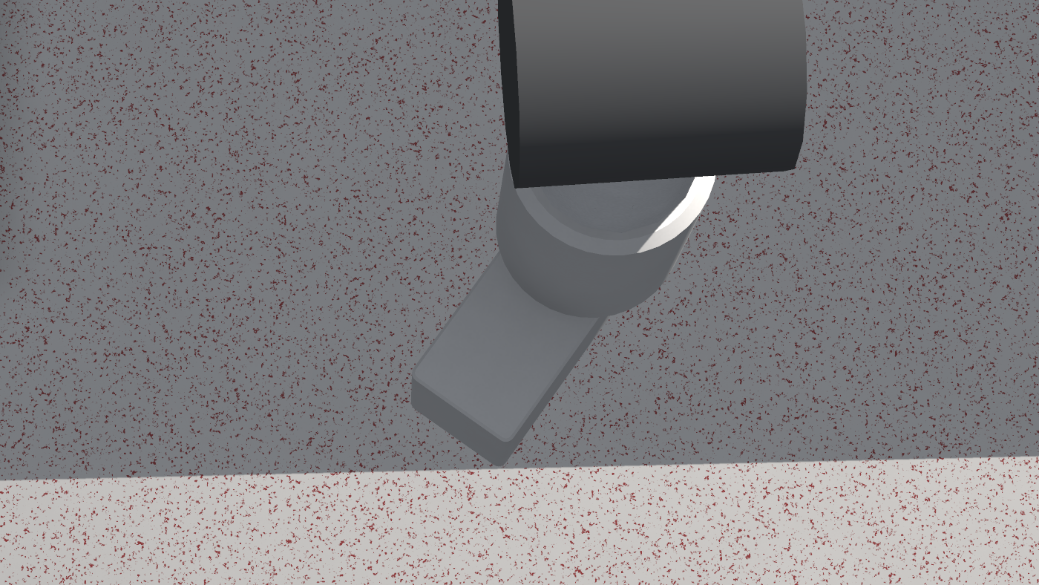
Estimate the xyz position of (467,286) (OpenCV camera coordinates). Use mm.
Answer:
(-38, -4, 1610)

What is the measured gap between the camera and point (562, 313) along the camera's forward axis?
60.6 centimetres

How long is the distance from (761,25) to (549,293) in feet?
0.519

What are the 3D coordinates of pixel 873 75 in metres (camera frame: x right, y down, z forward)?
(0.262, -0.161, 1.656)

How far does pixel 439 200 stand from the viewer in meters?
1.621

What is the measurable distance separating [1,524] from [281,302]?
0.817 ft

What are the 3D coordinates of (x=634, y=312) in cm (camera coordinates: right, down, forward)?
(8.3, 1.5, 161.2)

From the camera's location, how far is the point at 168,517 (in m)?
1.567

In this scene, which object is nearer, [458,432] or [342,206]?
[458,432]

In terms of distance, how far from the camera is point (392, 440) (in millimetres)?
1585

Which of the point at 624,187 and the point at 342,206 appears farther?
the point at 342,206

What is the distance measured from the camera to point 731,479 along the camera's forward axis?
5.222 feet

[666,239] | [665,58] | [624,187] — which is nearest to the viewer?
[665,58]

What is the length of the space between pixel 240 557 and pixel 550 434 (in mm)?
235

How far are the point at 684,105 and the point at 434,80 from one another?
1201 millimetres

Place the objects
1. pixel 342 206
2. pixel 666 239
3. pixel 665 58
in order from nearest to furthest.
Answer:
pixel 665 58, pixel 666 239, pixel 342 206

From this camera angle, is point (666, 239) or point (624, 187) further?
point (666, 239)

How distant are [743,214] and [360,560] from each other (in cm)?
37.3

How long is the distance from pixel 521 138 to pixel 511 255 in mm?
141

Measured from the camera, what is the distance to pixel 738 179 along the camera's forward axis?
1635 millimetres

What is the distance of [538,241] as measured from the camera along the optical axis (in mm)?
550

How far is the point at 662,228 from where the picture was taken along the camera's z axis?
53.4 cm

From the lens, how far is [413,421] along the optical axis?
1.589 m
